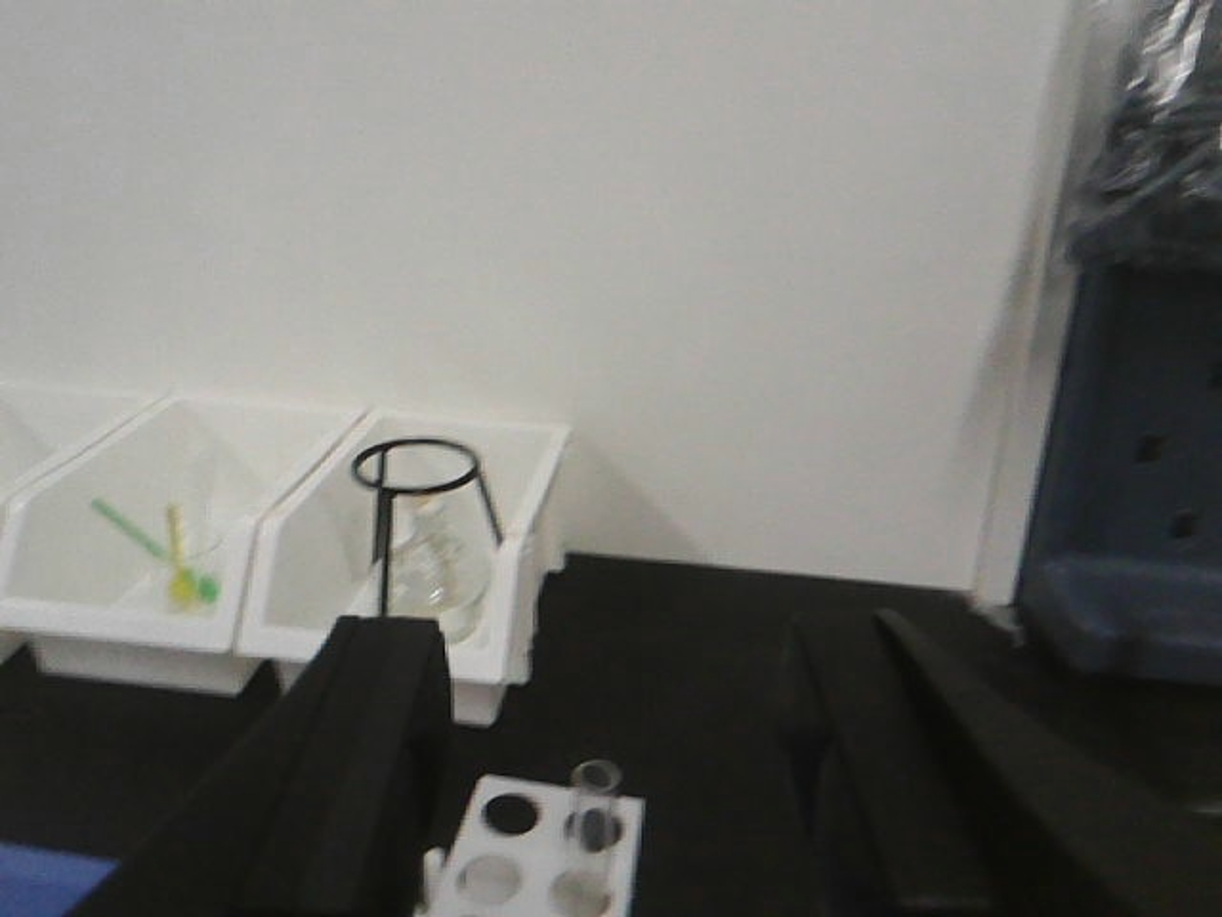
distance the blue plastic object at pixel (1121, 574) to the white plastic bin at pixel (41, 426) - 820 mm
